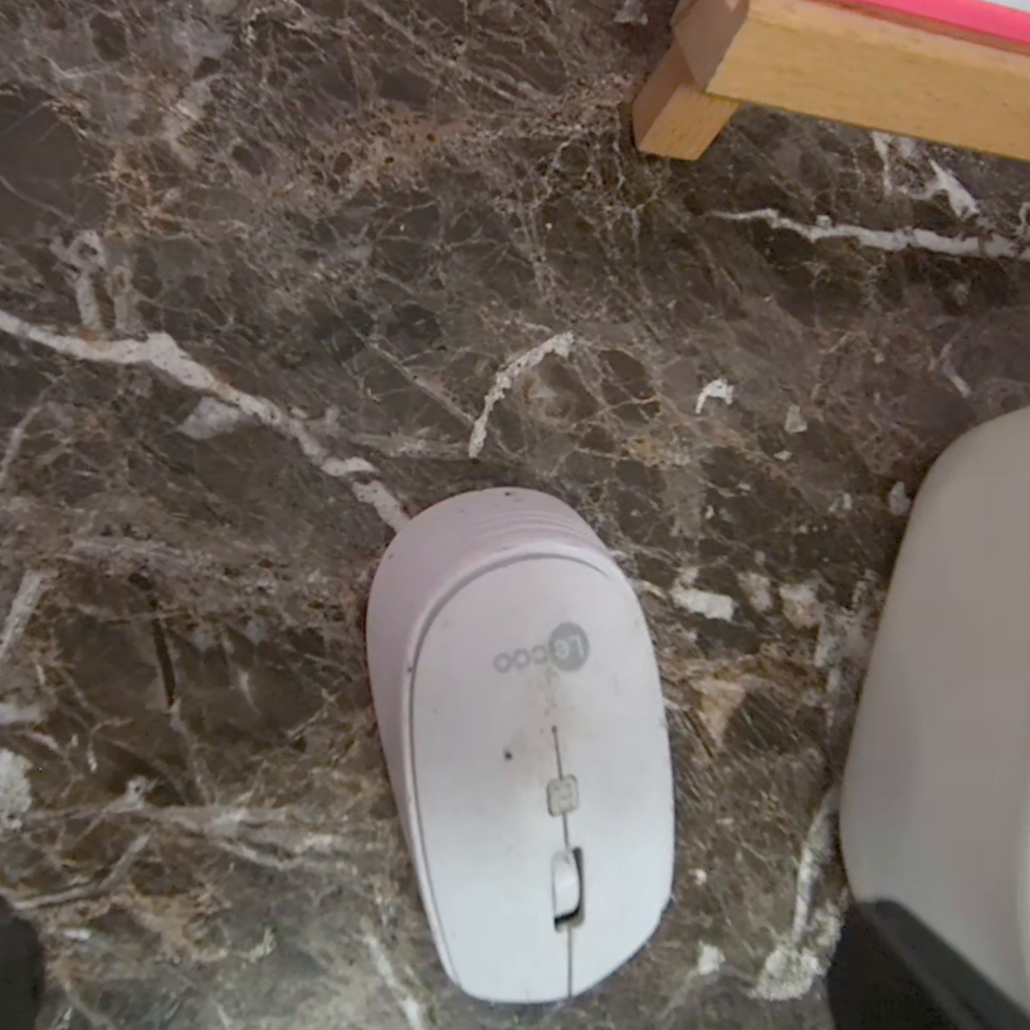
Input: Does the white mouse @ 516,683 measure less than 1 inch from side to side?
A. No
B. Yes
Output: A
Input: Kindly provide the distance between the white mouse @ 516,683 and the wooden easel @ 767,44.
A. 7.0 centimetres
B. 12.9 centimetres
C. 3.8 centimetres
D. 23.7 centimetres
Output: B
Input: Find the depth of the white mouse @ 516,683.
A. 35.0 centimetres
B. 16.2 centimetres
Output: B
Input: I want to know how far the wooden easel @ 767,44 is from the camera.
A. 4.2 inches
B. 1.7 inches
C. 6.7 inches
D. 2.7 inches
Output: C
